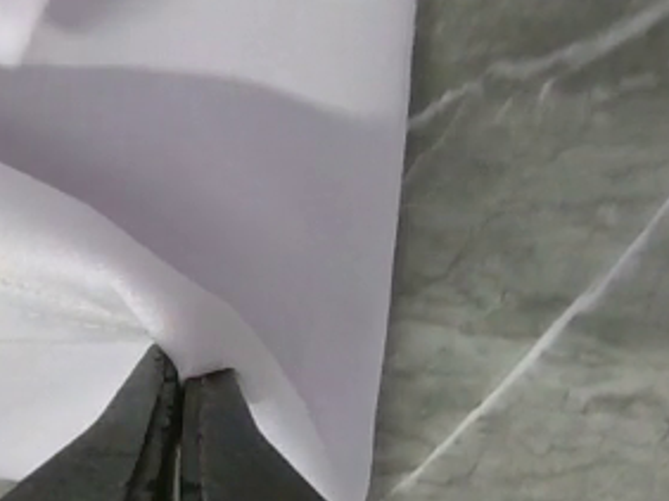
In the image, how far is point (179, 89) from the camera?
0.600 ft

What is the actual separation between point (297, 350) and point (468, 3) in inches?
3.49

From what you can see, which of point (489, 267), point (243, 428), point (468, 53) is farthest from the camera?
point (489, 267)

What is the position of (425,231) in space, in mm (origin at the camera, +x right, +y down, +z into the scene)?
(19, -4, 200)

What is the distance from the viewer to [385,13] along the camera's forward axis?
0.166 meters

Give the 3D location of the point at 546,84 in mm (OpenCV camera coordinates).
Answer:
(38, -30, 175)

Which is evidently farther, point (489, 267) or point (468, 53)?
point (489, 267)

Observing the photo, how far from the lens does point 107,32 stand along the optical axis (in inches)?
7.00

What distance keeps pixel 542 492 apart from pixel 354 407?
0.056 metres

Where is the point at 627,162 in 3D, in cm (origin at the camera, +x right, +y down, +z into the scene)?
(5.4, -1.6, 18.1)

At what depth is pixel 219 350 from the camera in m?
0.143

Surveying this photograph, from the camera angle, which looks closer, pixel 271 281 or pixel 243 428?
pixel 243 428

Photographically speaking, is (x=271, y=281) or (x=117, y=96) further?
(x=271, y=281)

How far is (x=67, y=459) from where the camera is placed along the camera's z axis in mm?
94

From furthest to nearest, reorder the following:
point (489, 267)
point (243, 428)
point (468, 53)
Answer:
point (489, 267) → point (468, 53) → point (243, 428)

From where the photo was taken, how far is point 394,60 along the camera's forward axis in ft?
0.562

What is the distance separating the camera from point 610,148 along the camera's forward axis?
18.0 centimetres

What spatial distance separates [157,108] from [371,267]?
5.6 centimetres

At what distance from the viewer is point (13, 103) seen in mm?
191

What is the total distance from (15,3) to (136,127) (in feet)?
0.118

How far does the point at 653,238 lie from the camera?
0.191 meters

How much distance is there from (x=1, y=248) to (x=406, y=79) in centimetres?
8.1

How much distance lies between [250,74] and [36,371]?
105 millimetres
